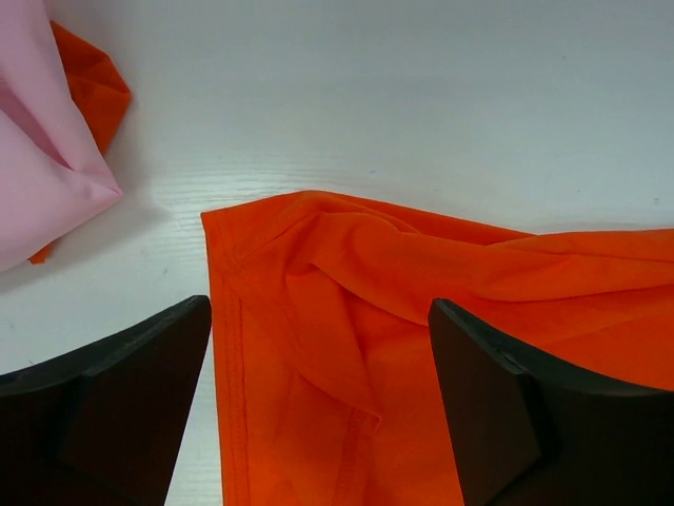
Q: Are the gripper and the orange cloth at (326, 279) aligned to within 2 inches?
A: no
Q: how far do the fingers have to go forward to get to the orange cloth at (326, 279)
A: about 6.7 centimeters
